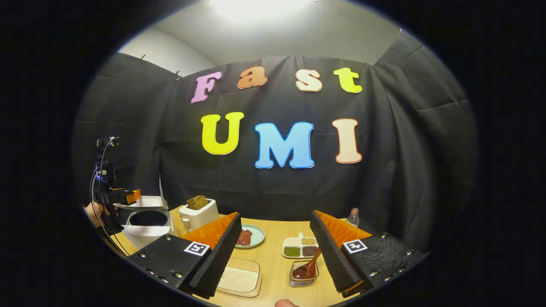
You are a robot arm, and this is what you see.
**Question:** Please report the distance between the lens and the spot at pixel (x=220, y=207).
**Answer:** 807 millimetres

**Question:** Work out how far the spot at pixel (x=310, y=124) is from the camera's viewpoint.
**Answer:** 770 millimetres

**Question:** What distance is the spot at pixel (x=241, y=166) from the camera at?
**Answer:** 801 millimetres

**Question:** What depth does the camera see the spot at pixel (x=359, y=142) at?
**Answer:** 728 millimetres

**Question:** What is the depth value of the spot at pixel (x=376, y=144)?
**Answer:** 678 millimetres

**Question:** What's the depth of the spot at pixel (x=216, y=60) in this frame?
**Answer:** 1585 millimetres

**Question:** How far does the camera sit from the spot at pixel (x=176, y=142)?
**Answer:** 840 millimetres

